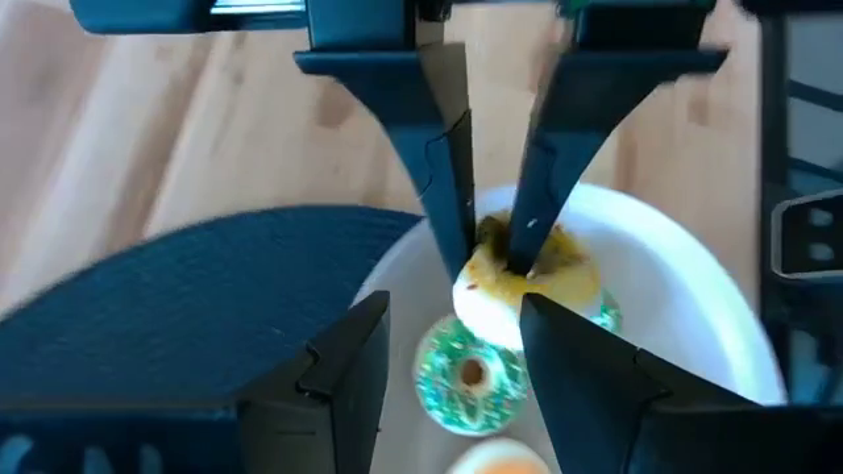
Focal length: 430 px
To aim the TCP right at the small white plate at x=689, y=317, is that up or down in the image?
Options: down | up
down
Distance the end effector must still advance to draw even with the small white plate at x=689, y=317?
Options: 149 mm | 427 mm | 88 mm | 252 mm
88 mm
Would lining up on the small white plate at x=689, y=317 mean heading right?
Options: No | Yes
Yes
